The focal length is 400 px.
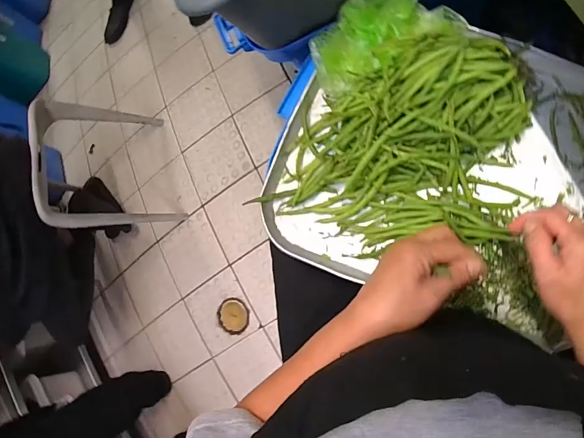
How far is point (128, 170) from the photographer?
134.6 cm

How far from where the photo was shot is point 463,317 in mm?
312

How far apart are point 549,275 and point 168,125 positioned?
1.285 m

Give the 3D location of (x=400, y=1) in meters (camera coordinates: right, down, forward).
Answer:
(0.114, -0.290, 0.453)

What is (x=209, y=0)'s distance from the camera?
1.208 feet

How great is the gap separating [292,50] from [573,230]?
44.4cm

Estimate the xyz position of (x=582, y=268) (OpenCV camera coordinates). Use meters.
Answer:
(0.223, 0.032, 0.245)

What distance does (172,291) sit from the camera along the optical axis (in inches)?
48.17

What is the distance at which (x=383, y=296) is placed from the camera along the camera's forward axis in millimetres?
309

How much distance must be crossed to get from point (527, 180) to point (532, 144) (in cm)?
4.7

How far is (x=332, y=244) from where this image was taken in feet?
1.563

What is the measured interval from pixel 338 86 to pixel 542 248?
307 millimetres

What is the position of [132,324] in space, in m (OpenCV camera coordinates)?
(-0.578, 0.322, 1.275)

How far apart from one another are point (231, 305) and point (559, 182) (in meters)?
0.965

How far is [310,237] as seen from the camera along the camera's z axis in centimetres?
48.9

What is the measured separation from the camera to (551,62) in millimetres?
412

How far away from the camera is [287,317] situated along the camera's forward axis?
1.897ft
